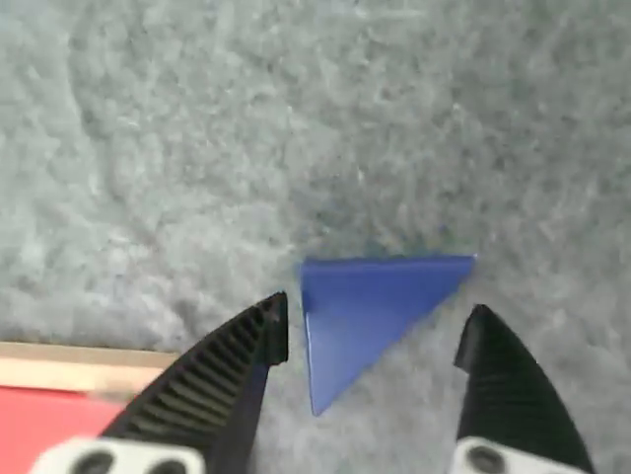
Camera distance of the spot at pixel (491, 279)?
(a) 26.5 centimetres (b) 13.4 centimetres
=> b
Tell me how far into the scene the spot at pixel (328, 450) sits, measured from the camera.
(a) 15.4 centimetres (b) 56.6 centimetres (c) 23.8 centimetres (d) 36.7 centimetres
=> a
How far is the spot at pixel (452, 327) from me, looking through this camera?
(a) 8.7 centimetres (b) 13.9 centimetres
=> b
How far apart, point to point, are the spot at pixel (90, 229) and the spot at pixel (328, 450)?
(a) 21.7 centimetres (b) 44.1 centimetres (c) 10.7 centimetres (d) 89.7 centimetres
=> c
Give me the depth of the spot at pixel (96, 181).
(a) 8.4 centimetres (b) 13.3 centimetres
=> b
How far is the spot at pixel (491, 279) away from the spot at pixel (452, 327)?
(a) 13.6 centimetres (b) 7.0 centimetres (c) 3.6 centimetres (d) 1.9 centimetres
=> d
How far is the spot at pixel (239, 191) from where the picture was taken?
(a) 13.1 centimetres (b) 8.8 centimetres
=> a
